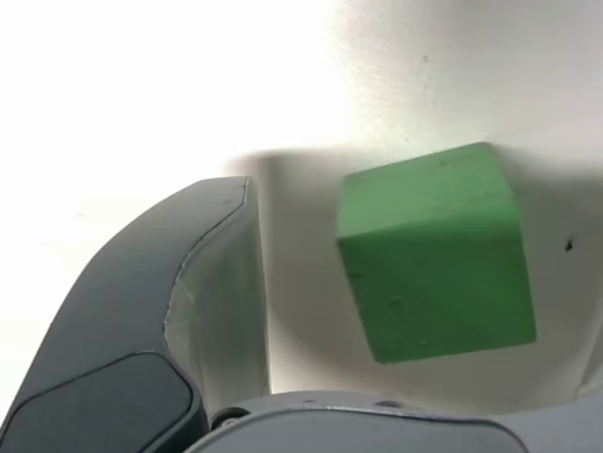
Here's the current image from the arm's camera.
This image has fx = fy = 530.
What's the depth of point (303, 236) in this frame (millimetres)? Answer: 171 millimetres
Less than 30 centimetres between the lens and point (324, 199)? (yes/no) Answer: Yes
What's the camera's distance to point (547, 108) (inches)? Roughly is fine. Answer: 6 inches
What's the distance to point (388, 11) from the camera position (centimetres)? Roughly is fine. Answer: 14 centimetres
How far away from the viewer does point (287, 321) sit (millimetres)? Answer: 187 millimetres
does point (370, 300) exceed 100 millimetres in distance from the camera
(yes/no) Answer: Yes
